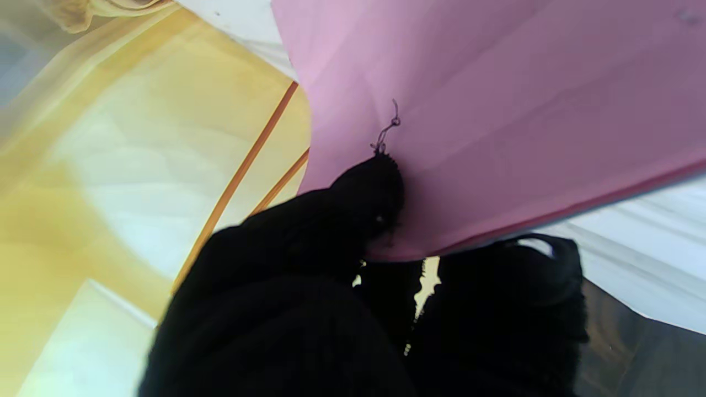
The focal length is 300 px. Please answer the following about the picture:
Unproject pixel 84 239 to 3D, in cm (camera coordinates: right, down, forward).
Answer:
(-35.6, 5.1, 39.7)

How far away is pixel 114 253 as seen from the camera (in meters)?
0.399

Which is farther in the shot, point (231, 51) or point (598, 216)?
point (231, 51)

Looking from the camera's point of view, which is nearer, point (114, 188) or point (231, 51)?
point (114, 188)

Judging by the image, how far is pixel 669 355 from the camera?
435mm

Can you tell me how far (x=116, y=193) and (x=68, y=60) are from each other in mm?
228

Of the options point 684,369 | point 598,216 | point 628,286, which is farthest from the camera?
point 684,369

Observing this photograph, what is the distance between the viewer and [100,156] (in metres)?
0.421

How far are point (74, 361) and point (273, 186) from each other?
1.077 feet

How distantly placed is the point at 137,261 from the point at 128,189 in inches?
3.97

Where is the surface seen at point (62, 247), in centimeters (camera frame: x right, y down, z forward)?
(-38.2, 6.1, 39.2)

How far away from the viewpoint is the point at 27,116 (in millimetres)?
421

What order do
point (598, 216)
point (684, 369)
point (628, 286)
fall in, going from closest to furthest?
point (598, 216), point (628, 286), point (684, 369)

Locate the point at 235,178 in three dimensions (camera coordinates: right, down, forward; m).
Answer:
(-0.170, -0.033, 0.442)

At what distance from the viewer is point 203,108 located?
1.513 ft

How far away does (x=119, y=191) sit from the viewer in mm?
415

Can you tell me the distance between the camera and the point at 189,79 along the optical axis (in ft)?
1.541

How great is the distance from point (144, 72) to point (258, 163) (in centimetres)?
22.9

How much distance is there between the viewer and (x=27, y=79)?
43.3 centimetres

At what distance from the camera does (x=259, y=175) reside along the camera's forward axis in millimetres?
450

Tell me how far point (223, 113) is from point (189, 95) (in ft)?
0.196

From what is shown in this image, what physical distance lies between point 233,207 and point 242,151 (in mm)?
88

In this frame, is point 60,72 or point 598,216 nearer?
point 598,216
